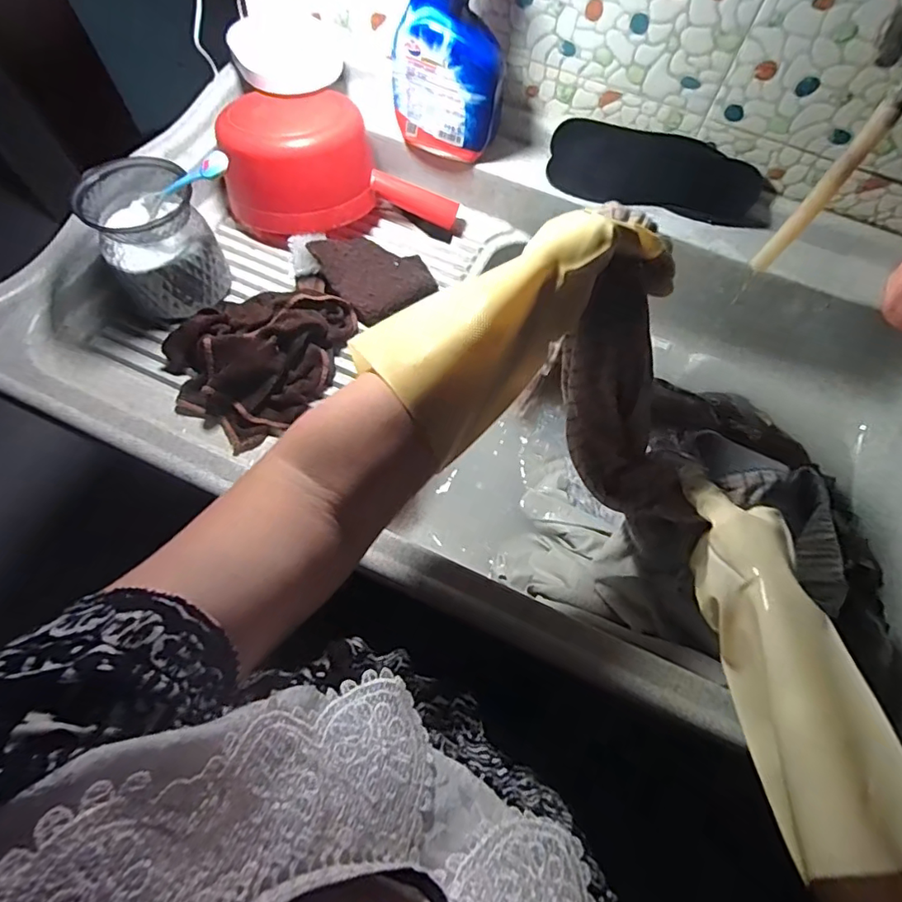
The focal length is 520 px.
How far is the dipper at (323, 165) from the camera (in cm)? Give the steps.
Opposite edges: (231, 214), (458, 204)
True size ≈ 27.4 cm
Size in pixels = √((458 - 231)² + (214 - 204)²) = 227 px
Distance = focal length · true size / size in pixels = 520 · 27.4 / 227 = 62.8 cm
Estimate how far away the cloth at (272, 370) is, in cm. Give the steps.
Opposite edges: (161, 344), (347, 344)
True size ≈ 18.7 cm
Size in pixels = 347 - 161 = 186 px
Distance = focal length · true size / size in pixels = 520 · 18.7 / 186 = 52.3 cm
